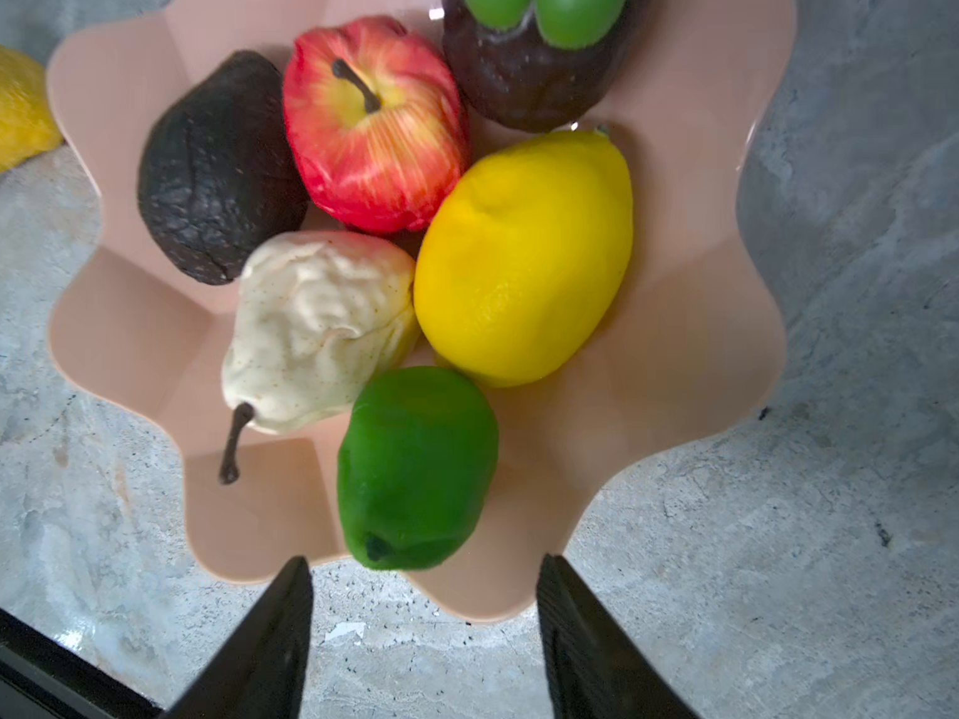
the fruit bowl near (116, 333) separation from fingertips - 14.9cm
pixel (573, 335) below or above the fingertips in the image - above
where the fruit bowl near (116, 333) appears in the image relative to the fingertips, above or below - above
